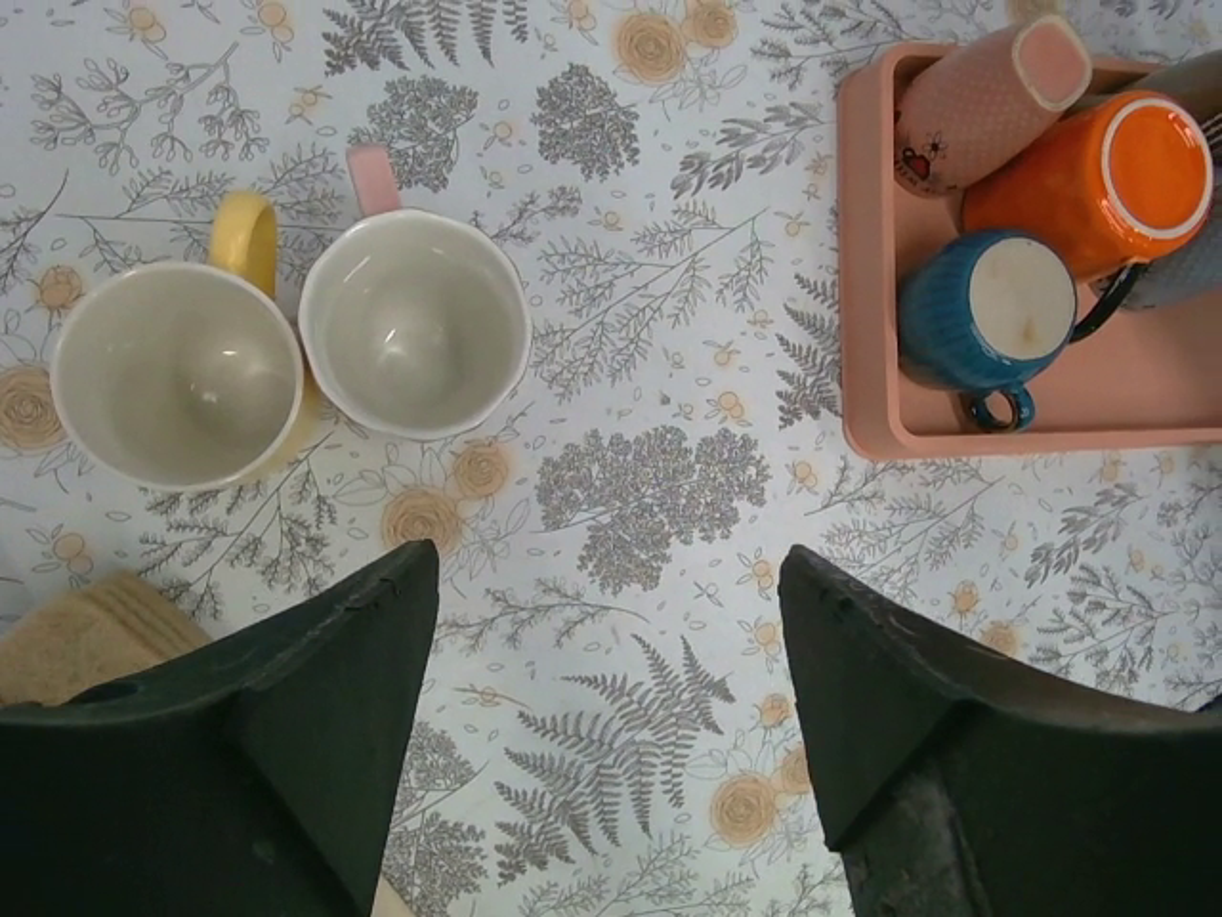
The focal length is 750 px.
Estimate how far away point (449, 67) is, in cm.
38.3
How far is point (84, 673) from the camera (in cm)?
29.4
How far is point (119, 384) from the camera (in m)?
0.282
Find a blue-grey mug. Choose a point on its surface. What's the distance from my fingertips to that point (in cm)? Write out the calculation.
Where the fingertips would meet: at (604, 562), depth ≈ 14.9 cm
Blue-grey mug: at (986, 316), depth ≈ 36.4 cm
Ahead = object depth - fingertip depth = 36.4 - 14.9 = 21.5 cm
Right of the fingertips ≈ 18.5 cm
Down from the fingertips ≈ -9.3 cm
Total distance = sqrt(ahead^2 + right^2 + down^2) = sqrt(21.5^2 + 18.5^2 + (-9.3)^2) = 29.8 cm
